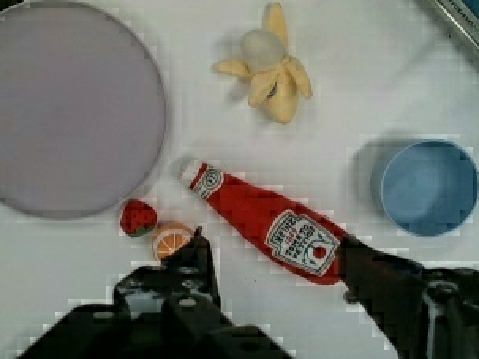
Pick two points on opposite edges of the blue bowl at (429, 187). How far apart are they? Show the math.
True size ≈ 10.7 cm
Edge pixels: (429, 139), (429, 234)
Apparent size = 234 - 139 = 95 px
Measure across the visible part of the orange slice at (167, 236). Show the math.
True size ≈ 4.7 cm
Edge pixels: (151, 247), (186, 224)
Apparent size = √((186 - 151)² + (247 - 224)²) = 42 px
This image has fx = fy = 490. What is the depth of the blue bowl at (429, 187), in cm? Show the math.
Depth = focal length · true size / apparent size = 490 · 10.7 / 95 = 55.2 cm
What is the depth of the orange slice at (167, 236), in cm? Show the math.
Depth = focal length · true size / apparent size = 490 · 4.7 / 42 = 54.8 cm
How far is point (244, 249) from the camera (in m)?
0.571
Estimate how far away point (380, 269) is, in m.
0.154
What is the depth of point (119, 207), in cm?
56.5
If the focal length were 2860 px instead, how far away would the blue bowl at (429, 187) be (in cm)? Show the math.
Depth = focal length · true size / apparent size = 2860 · 10.7 / 95 = 322.1 cm
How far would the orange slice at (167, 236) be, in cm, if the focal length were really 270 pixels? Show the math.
Depth = focal length · true size / apparent size = 270 · 4.7 / 42 = 30.2 cm
